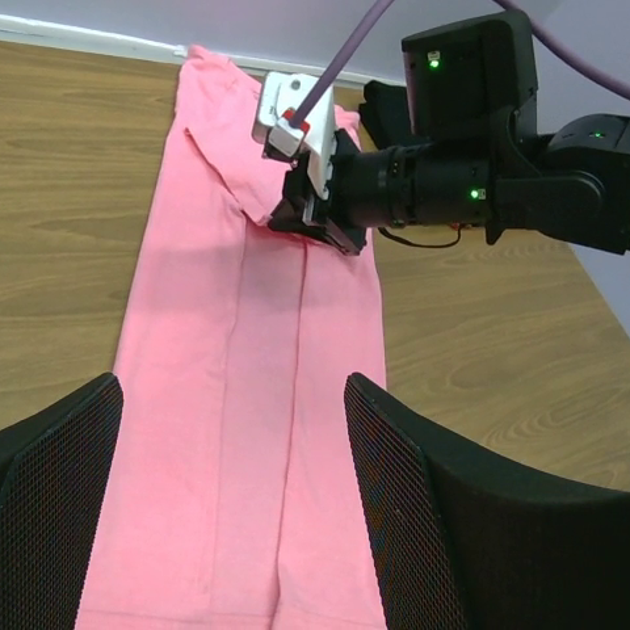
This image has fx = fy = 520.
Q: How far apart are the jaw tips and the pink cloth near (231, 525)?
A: 25.9 centimetres
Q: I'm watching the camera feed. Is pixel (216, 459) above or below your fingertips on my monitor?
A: below
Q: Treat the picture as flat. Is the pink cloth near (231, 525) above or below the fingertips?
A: below
